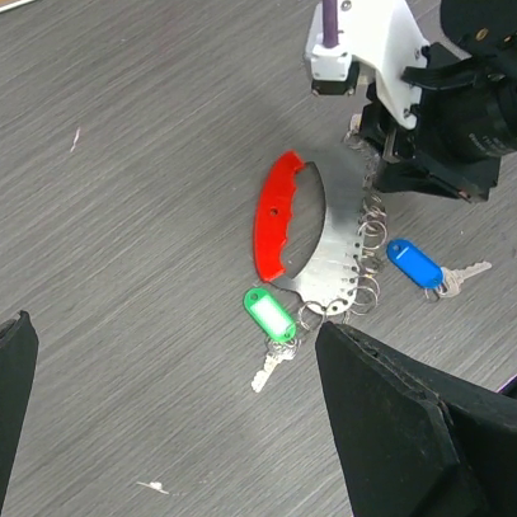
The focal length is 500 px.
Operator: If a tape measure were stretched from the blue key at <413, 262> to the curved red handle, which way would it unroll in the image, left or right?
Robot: Left
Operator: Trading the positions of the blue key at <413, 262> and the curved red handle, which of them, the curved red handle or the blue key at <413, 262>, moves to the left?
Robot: The blue key
